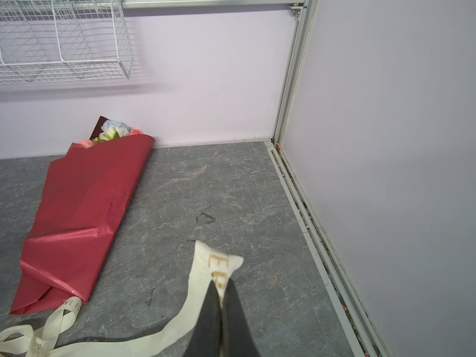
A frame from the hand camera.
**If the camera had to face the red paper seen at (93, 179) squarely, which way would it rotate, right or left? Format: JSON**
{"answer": "left"}

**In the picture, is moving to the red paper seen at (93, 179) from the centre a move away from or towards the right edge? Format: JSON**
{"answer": "away from"}

